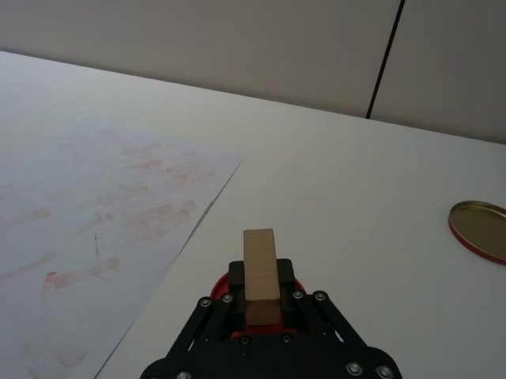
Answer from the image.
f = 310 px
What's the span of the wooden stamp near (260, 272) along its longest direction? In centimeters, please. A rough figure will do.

Best guess, 5 cm.

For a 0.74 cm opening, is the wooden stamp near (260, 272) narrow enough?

no

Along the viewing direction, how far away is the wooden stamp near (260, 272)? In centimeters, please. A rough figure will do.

Around 17 cm.

